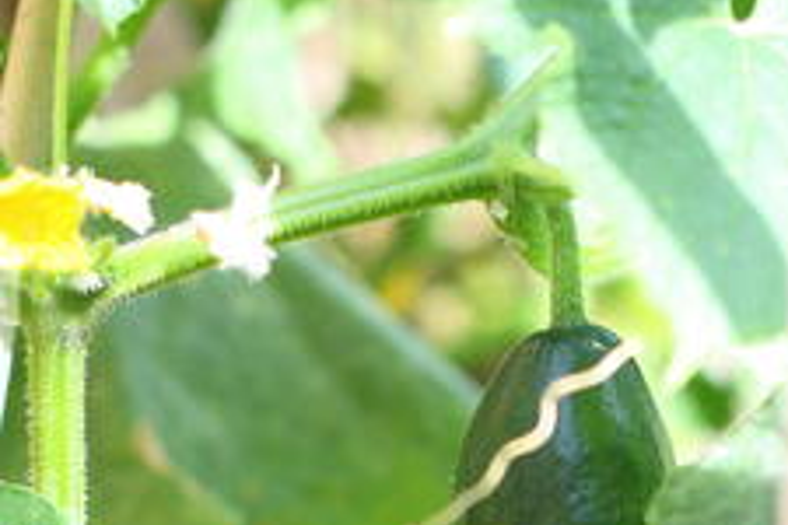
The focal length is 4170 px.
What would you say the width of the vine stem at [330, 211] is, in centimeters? The vine stem at [330, 211]: about 0.8 centimeters.
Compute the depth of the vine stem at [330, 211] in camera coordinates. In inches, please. 29.9 inches.
